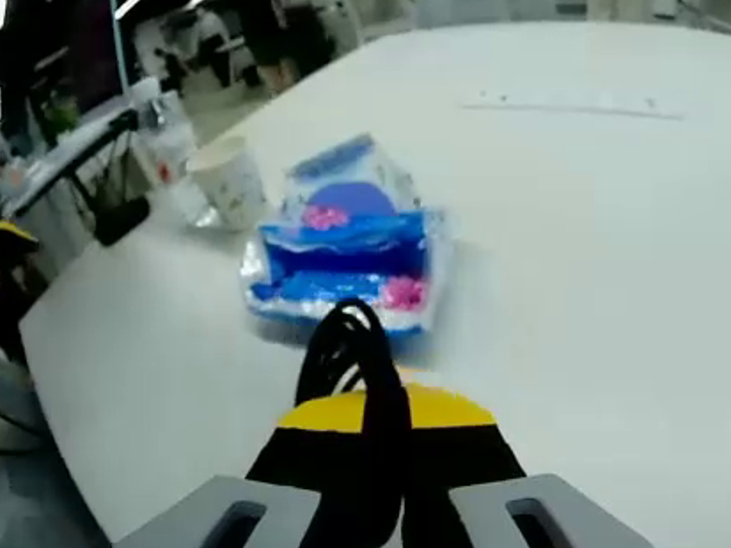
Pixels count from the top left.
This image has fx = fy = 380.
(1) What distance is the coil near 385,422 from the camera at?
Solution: Its depth is about 8.7 centimeters.
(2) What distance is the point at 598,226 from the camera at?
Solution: Its depth is about 23.3 centimeters.
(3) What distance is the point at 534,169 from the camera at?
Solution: Its depth is about 30.2 centimeters.
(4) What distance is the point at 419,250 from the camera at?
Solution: Its depth is about 21.4 centimeters.
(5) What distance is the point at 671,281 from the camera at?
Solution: Its depth is about 18.0 centimeters.
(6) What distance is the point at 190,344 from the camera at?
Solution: Its depth is about 26.9 centimeters.
